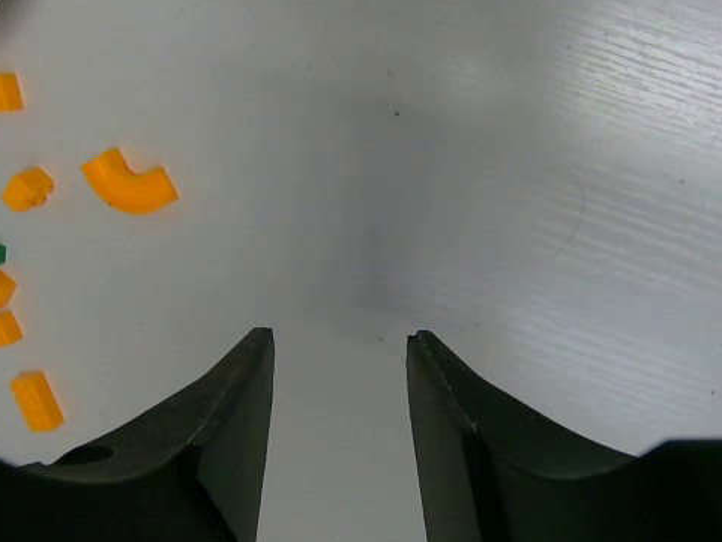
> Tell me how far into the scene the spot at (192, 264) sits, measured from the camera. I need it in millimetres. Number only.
263
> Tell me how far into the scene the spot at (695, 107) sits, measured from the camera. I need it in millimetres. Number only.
192
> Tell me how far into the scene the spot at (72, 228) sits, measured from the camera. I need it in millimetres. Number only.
274
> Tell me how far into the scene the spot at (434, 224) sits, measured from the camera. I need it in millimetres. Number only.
228
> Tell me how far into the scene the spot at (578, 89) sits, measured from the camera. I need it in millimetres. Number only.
199
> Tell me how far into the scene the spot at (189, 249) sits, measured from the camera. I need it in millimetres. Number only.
261
